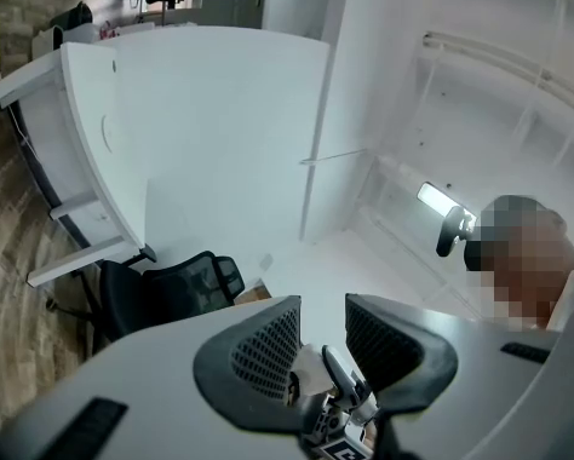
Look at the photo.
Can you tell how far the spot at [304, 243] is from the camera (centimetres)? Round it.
The camera is 285 centimetres from the spot at [304, 243].
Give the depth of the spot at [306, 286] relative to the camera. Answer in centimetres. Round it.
It's roughly 252 centimetres from the lens.
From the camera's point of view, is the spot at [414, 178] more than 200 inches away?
nope
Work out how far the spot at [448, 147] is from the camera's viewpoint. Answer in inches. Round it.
The depth is 59 inches.
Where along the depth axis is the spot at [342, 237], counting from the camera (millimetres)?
Maybe 3082 millimetres.
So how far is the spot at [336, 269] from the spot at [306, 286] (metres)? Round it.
That's roughly 0.52 metres.
